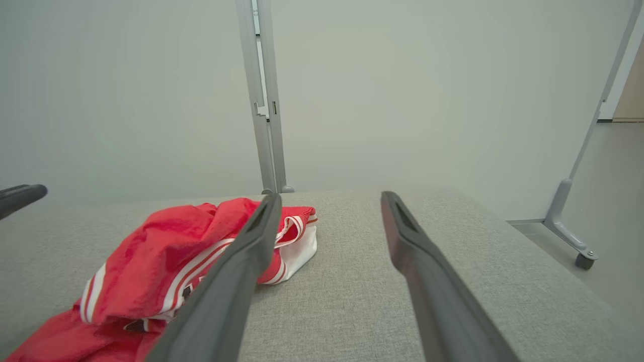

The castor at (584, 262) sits 0.789 m from the camera.
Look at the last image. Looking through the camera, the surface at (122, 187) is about 0.763 m away.
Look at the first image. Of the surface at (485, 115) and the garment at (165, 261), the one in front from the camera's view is the garment at (165, 261).
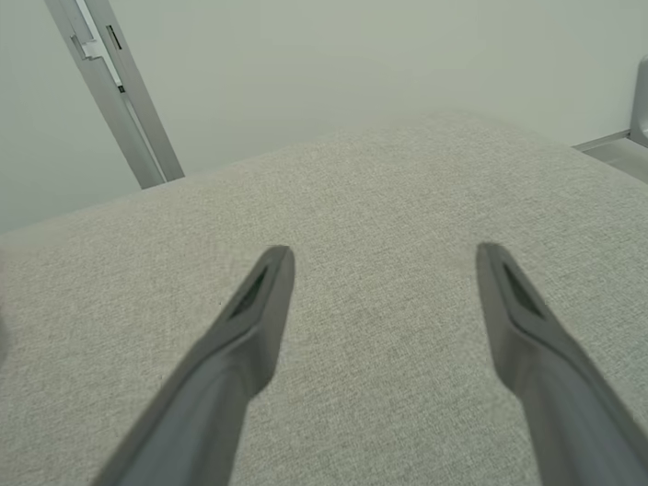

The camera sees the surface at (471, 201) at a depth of 0.336 m.
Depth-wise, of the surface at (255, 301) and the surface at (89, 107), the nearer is the surface at (255, 301).
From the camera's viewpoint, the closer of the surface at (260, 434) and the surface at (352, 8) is the surface at (260, 434).
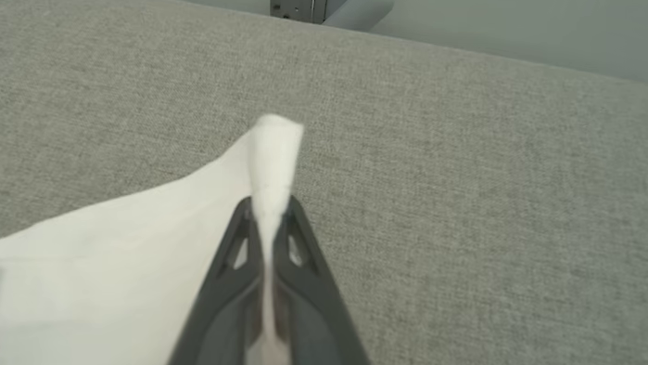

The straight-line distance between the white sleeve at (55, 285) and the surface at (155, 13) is 0.136 m.
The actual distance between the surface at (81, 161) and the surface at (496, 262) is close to 0.146 m.
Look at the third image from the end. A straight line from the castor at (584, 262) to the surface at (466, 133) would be 0.605 m long.
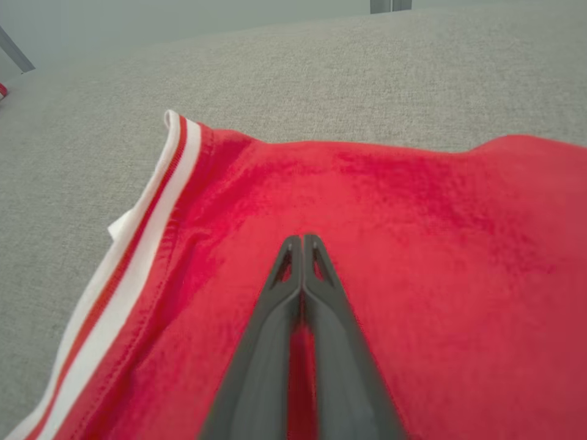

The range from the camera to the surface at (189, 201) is 0.142 m.
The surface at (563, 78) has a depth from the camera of 0.175 m.
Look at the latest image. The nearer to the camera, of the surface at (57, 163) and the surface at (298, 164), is the surface at (298, 164).
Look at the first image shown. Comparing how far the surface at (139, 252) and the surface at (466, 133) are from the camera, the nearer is the surface at (139, 252).
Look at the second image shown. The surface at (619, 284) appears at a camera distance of 0.246 m.
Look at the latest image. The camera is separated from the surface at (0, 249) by 0.193 m.
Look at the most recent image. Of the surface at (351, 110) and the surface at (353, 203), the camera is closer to the surface at (353, 203).
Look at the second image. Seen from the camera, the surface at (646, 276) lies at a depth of 0.246 m.
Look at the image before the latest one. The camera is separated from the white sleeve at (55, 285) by 0.128 m.
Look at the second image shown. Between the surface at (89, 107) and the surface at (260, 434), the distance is 0.670 m.
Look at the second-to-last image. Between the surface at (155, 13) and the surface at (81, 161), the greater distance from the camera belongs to the surface at (155, 13).
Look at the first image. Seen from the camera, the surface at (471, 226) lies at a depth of 0.383 m.
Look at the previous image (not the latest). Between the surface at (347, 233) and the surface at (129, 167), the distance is 0.080 m.
